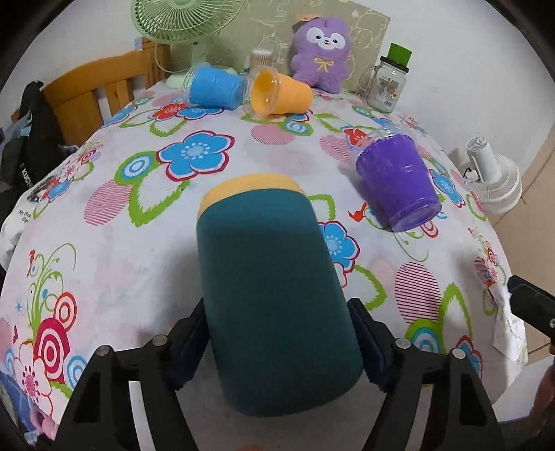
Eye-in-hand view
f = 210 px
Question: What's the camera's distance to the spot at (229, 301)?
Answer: It's roughly 0.079 m from the lens.

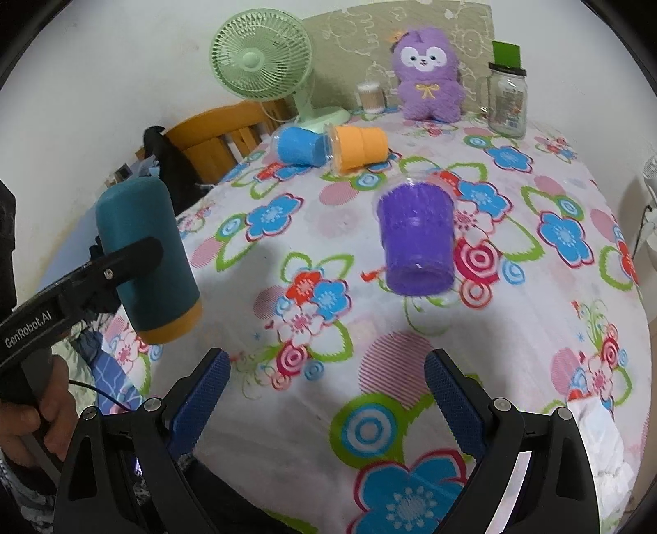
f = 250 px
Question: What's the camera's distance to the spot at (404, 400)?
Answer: It's roughly 0.156 m from the lens.

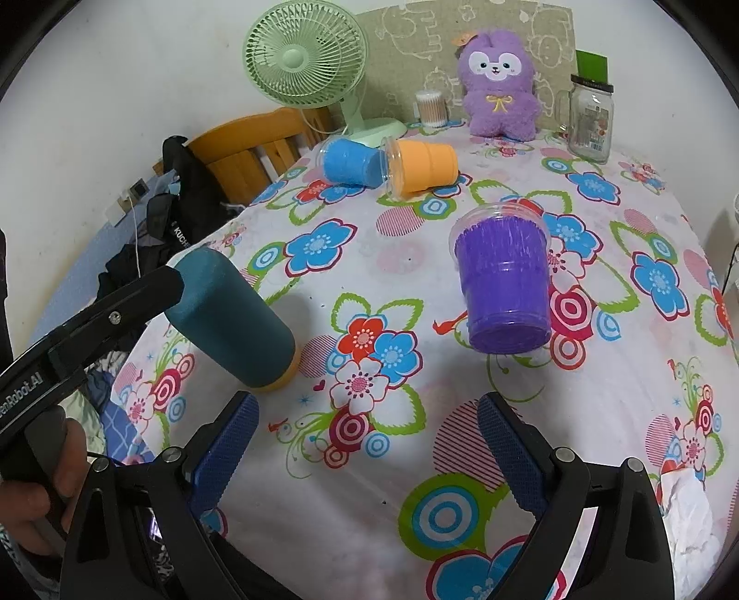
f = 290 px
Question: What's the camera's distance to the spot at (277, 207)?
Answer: It's roughly 0.404 m from the lens.

